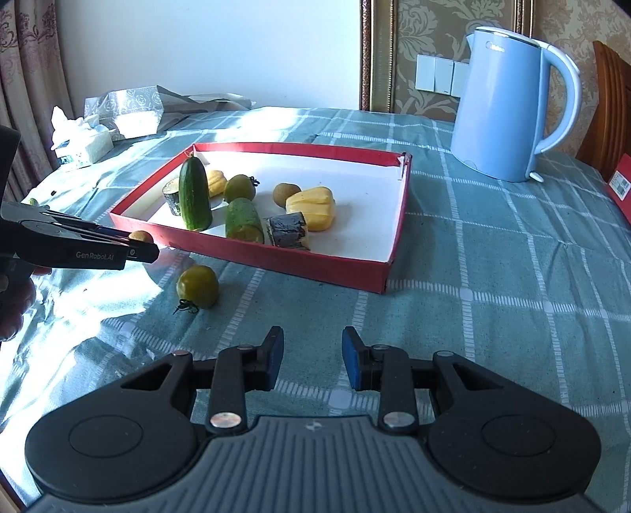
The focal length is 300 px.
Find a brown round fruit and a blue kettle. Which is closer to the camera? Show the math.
Brown round fruit: at (283, 191), depth ≈ 30.2 cm
Blue kettle: at (498, 139), depth ≈ 34.3 cm
Depths: 30.2 < 34.3
Answer: brown round fruit
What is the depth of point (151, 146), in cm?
52.1
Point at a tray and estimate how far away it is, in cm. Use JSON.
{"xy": [360, 266], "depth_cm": 21.4}
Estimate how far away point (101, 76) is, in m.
0.743
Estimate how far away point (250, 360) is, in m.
0.092
